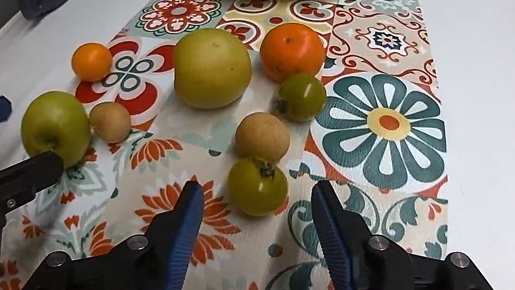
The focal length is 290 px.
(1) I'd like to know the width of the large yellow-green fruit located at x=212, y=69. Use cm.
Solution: Approximately 5 cm
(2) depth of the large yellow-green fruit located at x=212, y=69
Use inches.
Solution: Approximately 6 in
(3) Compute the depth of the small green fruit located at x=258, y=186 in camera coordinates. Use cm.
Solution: Approximately 13 cm
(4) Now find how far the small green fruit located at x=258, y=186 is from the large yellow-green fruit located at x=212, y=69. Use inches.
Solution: Approximately 3 in
